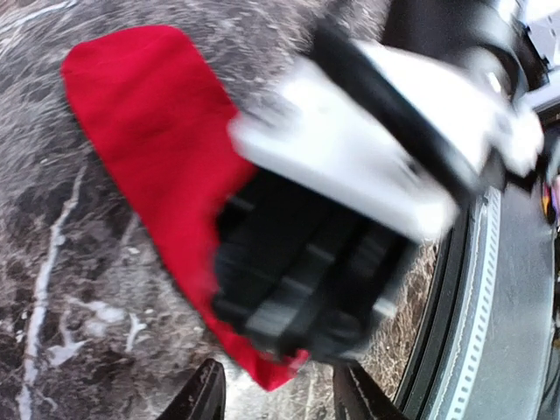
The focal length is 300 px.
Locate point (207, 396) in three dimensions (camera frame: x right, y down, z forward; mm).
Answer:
(-17, 48, 66)

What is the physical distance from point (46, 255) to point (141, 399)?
7.8 centimetres

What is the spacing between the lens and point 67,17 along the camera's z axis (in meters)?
0.129

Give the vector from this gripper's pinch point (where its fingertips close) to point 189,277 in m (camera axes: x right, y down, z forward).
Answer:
(-0.040, -0.022, 0.041)

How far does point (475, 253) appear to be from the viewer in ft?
0.854

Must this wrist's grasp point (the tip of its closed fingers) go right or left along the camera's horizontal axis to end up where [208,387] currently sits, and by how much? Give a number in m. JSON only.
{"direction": "left", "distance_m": 0.019}

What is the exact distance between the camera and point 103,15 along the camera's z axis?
0.462ft

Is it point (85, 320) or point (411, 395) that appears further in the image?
point (411, 395)

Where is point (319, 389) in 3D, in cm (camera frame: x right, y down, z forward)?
(2.8, 10.4, 15.4)

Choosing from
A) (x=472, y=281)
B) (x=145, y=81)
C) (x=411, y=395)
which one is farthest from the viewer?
(x=472, y=281)

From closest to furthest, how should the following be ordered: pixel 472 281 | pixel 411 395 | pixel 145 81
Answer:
pixel 145 81 < pixel 411 395 < pixel 472 281

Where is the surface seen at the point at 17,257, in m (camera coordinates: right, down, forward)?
(-0.114, 0.021, 0.100)

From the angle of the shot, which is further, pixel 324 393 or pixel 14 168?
pixel 324 393

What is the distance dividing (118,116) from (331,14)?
0.227 meters

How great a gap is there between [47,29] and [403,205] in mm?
206

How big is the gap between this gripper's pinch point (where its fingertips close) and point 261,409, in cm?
7.0

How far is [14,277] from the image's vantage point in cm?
9.7

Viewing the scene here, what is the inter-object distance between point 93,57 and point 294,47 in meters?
0.145

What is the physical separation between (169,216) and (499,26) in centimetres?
15.0

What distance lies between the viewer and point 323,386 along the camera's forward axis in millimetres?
155

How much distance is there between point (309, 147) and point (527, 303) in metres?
0.495

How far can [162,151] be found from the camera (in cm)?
13.7

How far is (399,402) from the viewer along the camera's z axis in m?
0.179

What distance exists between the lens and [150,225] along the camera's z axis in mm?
130

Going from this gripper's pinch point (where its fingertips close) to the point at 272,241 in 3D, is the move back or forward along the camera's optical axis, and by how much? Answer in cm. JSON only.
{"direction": "back", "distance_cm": 4.7}

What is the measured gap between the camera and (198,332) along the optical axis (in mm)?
132

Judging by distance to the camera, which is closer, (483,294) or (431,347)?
(431,347)
